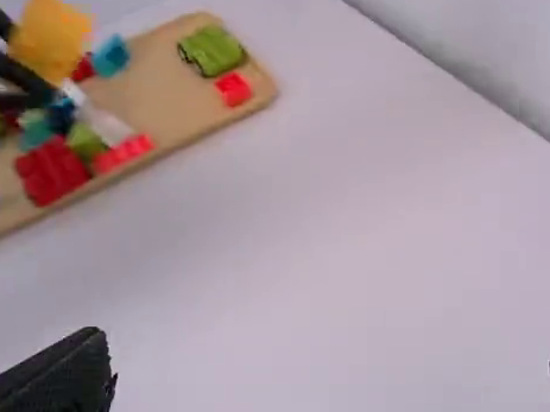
1. Is the separation between the small yellow block near (50, 35) and the tool tip below 6 inches? True or false?
false
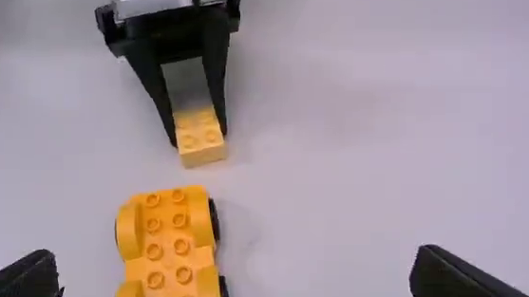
2. Is the separation between the block near (201, 144) and the tool tip below 10 inches? True or false?
true
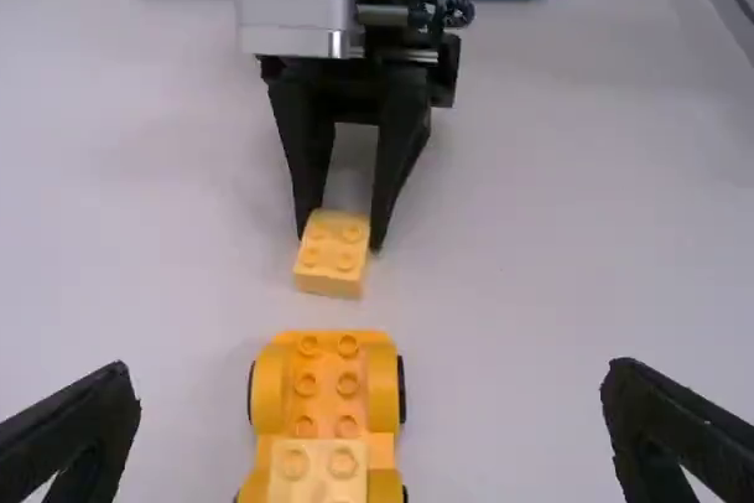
3. Is the separation between the small yellow block near (334, 244) and the tool tip below 8.8 inches? True or false?
true
